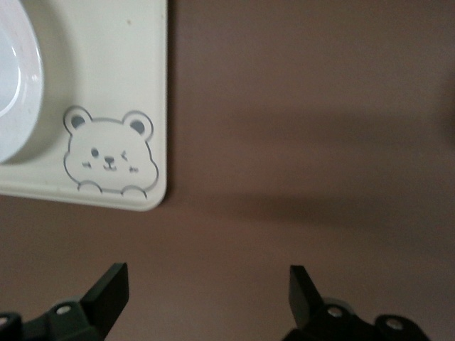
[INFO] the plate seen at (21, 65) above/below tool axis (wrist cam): Up 156 mm.
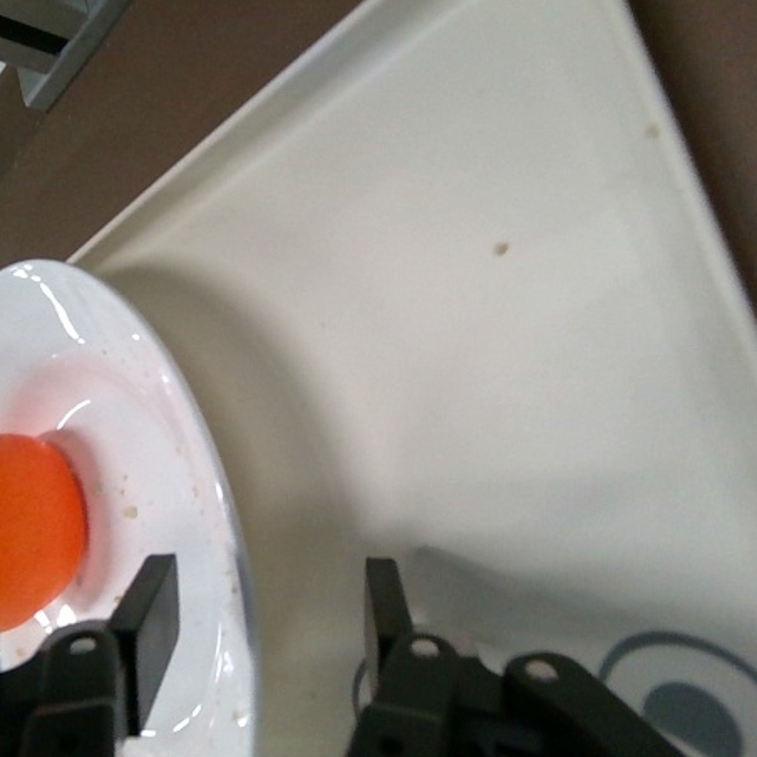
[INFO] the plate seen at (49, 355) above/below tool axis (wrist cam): Up 51 mm.
